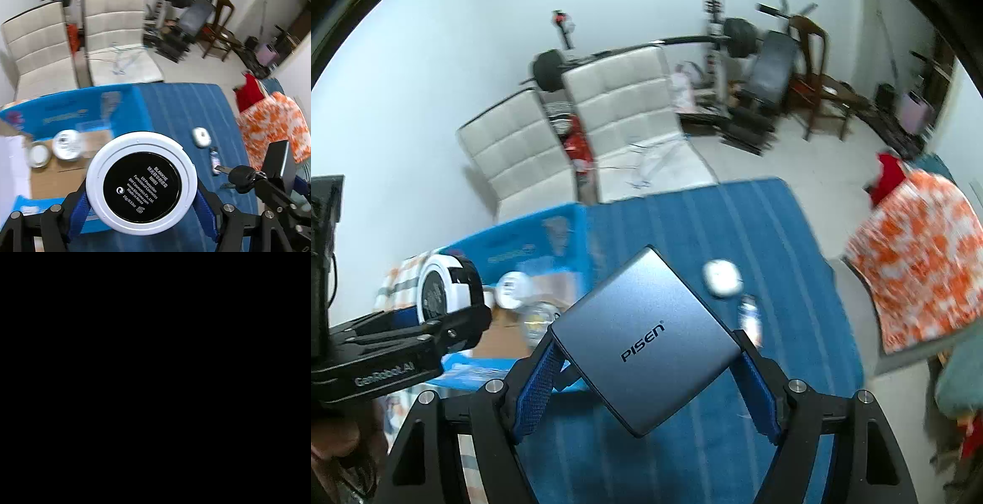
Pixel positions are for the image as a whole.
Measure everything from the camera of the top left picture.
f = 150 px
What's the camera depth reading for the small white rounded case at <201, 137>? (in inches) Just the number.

15.8

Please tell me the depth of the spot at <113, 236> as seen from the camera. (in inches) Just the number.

10.3

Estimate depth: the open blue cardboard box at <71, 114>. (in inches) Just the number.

11.5

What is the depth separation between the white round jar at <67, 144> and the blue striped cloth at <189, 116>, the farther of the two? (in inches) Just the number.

6.3

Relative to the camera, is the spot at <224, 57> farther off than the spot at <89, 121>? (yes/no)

Yes

